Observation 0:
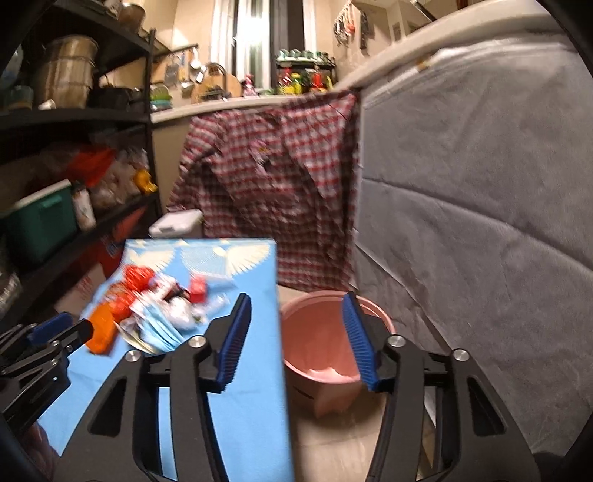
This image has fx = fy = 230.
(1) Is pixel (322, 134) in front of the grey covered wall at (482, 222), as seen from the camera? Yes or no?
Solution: No.
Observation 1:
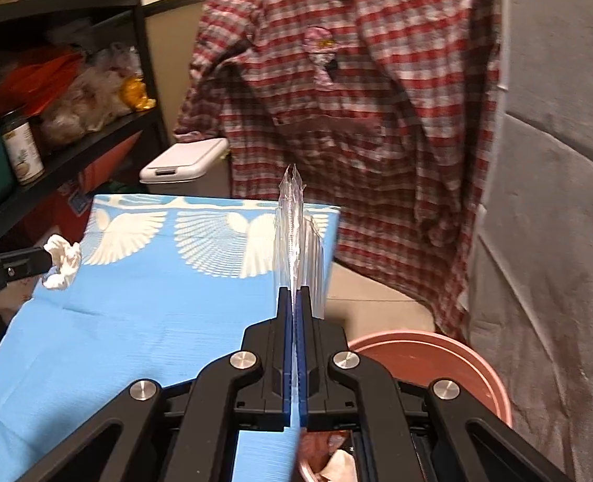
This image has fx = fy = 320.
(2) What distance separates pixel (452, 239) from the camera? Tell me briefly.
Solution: It's roughly 567 mm from the lens.
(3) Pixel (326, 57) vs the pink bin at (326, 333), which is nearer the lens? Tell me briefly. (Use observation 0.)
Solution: The nearer one is the pink bin at (326, 333).
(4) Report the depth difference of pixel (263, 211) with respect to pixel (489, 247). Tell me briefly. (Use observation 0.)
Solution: The gap is 719 mm.
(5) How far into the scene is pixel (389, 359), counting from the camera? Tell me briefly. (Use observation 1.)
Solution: It's about 401 mm away.
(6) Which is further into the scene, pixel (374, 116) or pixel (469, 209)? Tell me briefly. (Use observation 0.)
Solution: That would be pixel (374, 116).
